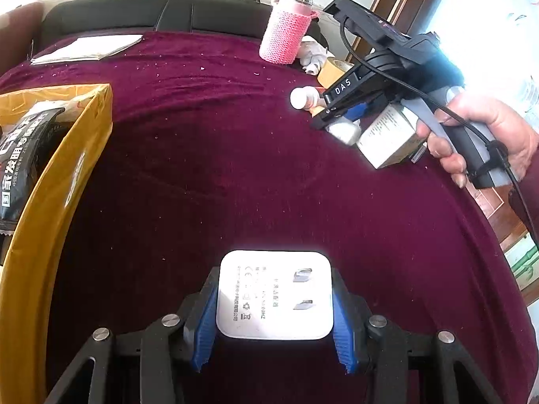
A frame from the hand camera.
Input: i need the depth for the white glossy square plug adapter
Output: 3.6 inches.
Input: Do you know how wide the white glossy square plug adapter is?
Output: My estimate is 1.9 inches.
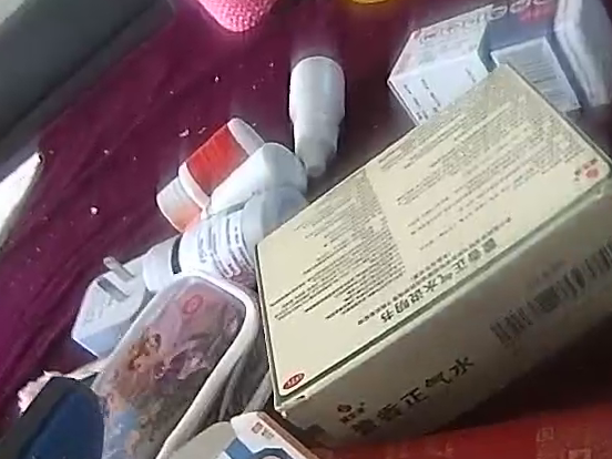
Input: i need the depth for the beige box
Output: 6.2 inches.
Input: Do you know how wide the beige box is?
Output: My estimate is 4.0 inches.
